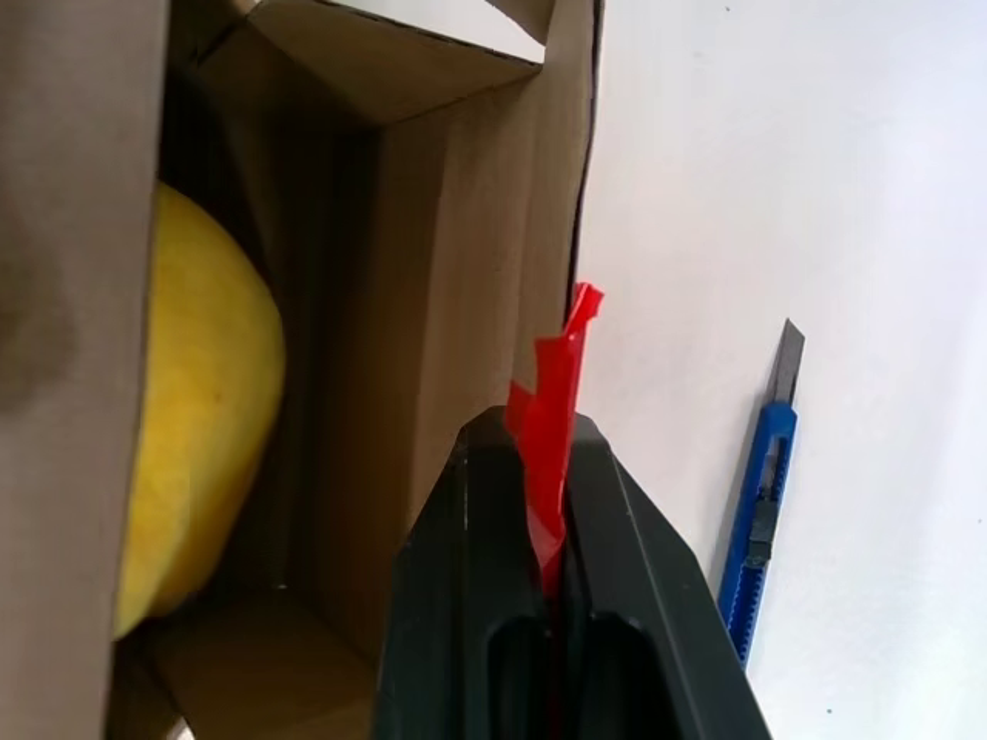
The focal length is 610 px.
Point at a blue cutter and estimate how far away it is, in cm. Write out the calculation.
Pixel: (742, 586)
Edge pixels: (743, 488), (782, 496)
Apparent span = sqrt((782 - 743)**2 + (496 - 488)**2) = 40 px
True span ~ 1.3 cm
Depth = focal length * true span / apparent span = 610 * 1.3 / 40 = 19.8 cm
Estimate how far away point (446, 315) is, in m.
0.119
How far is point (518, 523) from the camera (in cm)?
6.3
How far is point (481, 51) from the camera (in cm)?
9.7
